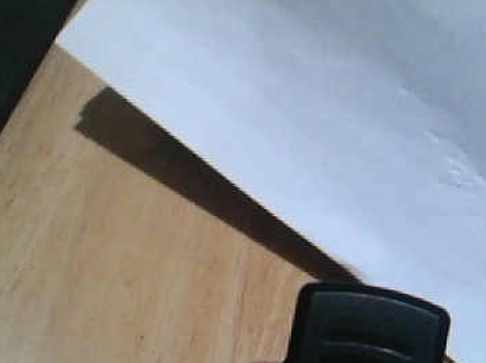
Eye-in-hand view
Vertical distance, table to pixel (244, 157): 1in
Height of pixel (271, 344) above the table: 0in
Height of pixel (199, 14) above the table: 2in
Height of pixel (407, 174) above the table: 1in
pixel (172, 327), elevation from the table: 0in
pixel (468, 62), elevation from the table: 2in
